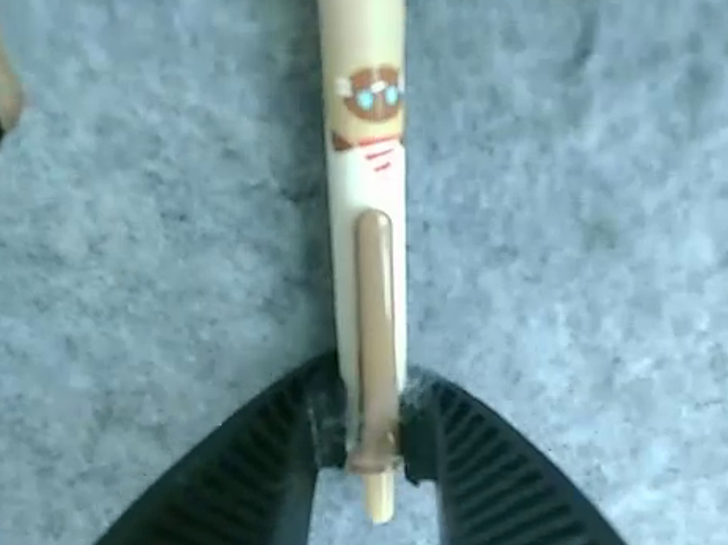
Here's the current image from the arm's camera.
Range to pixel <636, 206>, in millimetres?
Roughly 107 mm from the viewpoint.
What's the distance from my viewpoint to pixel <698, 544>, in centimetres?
That's 13.3 cm.
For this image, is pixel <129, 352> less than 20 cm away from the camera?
yep
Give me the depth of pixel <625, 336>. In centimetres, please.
That's 11.6 cm.
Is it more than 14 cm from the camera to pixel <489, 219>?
nope
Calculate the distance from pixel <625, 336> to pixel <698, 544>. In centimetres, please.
roughly 4.9 cm
